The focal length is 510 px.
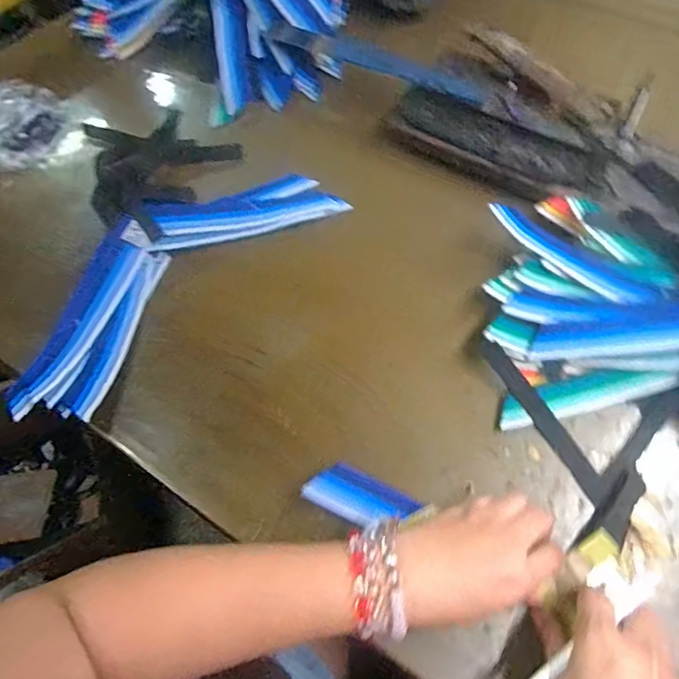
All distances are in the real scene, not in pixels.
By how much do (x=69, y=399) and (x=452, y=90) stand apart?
51.5cm

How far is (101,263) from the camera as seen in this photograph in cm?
51.4

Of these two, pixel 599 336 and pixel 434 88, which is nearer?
pixel 599 336

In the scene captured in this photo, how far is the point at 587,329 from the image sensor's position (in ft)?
1.47

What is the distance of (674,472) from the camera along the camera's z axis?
1.328 ft

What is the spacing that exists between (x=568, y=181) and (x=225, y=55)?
1.483 ft

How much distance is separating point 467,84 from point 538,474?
1.452 ft

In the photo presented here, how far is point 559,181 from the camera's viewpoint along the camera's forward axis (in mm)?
530

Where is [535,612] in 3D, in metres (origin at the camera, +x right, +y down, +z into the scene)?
(0.140, 0.195, 0.355)

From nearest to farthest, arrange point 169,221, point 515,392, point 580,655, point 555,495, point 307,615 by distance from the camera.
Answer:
point 580,655, point 307,615, point 555,495, point 515,392, point 169,221

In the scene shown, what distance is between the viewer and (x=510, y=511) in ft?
1.13

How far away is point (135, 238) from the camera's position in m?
0.53

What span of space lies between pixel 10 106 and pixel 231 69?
273 mm

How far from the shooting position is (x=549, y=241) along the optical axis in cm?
48.0

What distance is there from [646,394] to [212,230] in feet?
1.49

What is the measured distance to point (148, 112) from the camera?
77.5 cm

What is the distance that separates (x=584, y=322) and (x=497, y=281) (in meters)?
0.09

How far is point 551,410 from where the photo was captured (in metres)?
0.43

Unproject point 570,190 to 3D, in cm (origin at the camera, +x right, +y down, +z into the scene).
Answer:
(24.6, -15.8, 52.7)

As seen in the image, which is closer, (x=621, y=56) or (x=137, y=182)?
(x=137, y=182)

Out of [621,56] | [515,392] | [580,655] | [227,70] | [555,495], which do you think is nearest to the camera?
[580,655]

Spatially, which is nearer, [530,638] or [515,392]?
[530,638]

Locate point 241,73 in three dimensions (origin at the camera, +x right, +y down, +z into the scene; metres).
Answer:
(-0.126, -0.345, 0.666)
